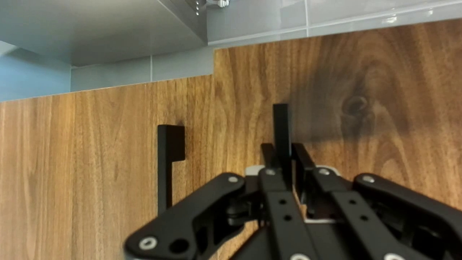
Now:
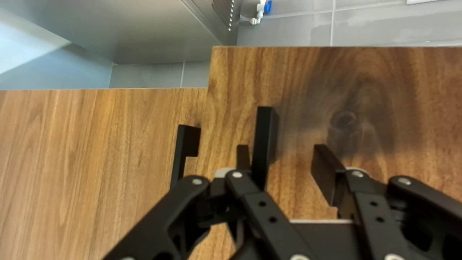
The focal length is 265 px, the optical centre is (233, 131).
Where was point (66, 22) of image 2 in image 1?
[4, 22]
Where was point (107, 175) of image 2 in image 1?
[79, 195]
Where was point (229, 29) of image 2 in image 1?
[196, 13]
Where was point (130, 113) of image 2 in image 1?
[97, 119]
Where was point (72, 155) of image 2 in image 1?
[32, 178]
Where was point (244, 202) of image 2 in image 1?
on the gripper
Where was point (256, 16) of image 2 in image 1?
out of view
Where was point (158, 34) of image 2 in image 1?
[118, 26]
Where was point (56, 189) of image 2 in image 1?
[18, 221]
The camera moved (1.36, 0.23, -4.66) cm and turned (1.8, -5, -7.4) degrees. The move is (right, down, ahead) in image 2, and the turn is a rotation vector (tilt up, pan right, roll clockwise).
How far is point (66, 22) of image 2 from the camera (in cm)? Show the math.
Same point in image 1: (4, 22)
Lens distortion: small
Without the rotation = (4, 22) rotated by (-1.8, 5, 7.4) degrees = (58, 13)
Disparity in y = 13 - 22 = -9 px, too small to triangulate
Depth by eye: about 57.1 cm
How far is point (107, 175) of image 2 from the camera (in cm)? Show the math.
Same point in image 1: (79, 195)
Lens distortion: small
Without the rotation = (79, 195) rotated by (-1.8, 5, 7.4) degrees = (100, 182)
Disparity in x = 100 - 107 = -7 px, too small to triangulate
Depth by eye: about 38.0 cm
